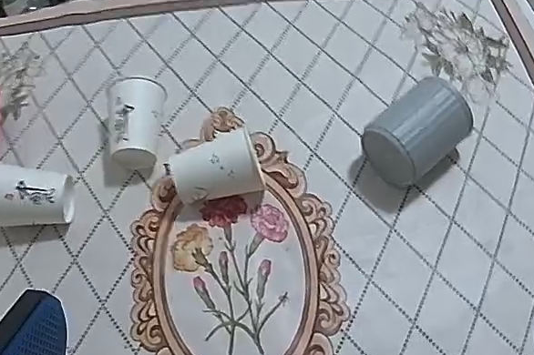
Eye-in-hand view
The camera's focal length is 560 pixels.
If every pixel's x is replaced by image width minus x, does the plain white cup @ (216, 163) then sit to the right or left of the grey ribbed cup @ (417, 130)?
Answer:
right
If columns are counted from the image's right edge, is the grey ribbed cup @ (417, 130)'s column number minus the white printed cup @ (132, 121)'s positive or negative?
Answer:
negative
